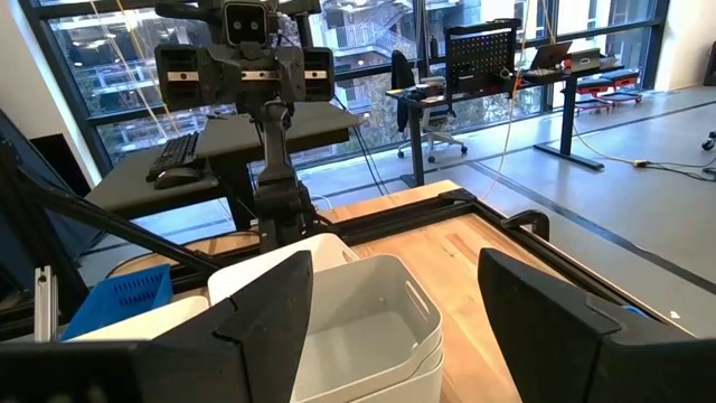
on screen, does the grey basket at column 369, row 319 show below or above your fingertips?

In the image, the grey basket at column 369, row 319 is below the fingertips.

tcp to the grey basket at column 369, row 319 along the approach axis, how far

About 299 millimeters, forward only.

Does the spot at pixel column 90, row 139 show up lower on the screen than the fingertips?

No.

